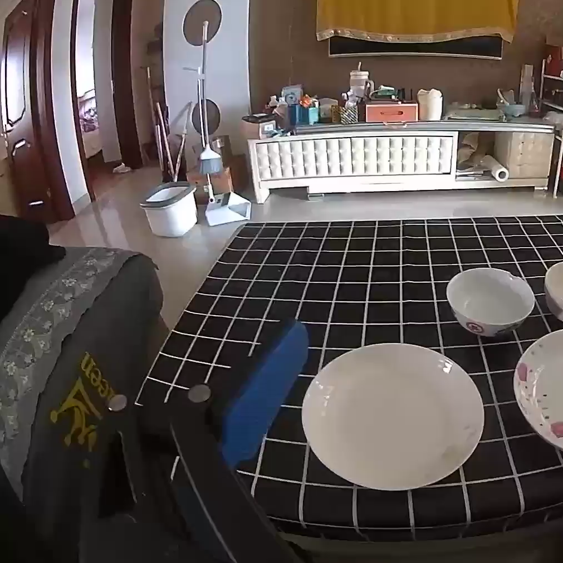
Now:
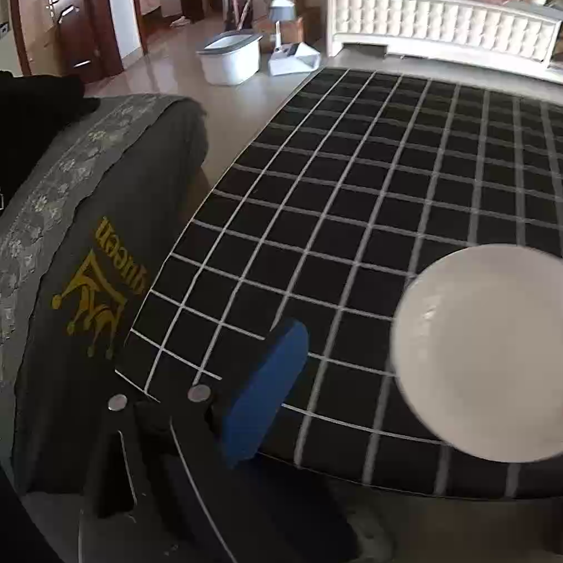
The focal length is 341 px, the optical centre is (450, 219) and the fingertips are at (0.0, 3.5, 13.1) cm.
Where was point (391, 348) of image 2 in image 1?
[303, 426]
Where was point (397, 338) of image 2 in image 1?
[305, 419]
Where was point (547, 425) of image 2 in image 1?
[430, 465]
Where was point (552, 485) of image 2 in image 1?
[454, 513]
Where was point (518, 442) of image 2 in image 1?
[403, 478]
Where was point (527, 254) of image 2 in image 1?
[396, 347]
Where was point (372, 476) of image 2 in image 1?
[303, 515]
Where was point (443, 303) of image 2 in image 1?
[335, 392]
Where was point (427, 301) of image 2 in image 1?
[325, 391]
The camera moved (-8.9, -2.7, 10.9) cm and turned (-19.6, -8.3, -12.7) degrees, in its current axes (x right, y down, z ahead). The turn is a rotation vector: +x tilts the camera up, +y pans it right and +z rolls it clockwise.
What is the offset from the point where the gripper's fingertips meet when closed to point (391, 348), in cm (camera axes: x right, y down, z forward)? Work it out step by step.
Match in image 1: (303, 426)
Lens distortion: too large to triangulate
Estimated depth: about 25.3 cm
Right of the camera: about -4.7 cm
Down from the camera: about 10.3 cm
Offset = (right, down, depth) - fingertips = (-4.7, 10.3, 25.3) - (0.0, 3.5, 13.1) = (-4.7, 6.8, 12.2) cm
Between the fingers? no
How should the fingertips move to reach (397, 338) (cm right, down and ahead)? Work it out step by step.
Match in image 1: (305, 419)
Lens distortion: too large to triangulate
Estimated depth: about 22.8 cm
Right of the camera: about -3.7 cm
Down from the camera: about 8.4 cm
Offset = (right, down, depth) - fingertips = (-3.7, 8.4, 22.8) - (0.0, 3.5, 13.1) = (-3.7, 4.9, 9.7) cm
Between the fingers? no
